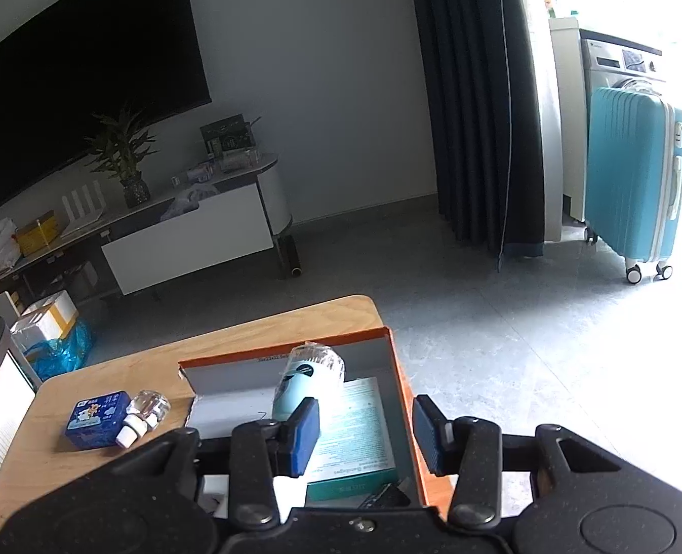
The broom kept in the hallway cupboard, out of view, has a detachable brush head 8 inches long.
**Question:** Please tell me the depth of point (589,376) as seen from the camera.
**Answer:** 734 millimeters.

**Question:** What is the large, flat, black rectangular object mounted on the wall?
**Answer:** A television

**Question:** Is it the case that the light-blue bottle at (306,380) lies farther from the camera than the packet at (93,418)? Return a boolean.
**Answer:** False

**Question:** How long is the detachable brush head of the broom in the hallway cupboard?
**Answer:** 8 inches

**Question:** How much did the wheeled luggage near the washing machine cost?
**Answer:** The photo doesn't show its price, so I can't tell.

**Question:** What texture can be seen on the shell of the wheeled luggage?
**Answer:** It has raised vertical ridges.

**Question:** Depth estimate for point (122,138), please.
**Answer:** 1187 millimeters.

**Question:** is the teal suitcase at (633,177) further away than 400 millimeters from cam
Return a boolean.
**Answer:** True

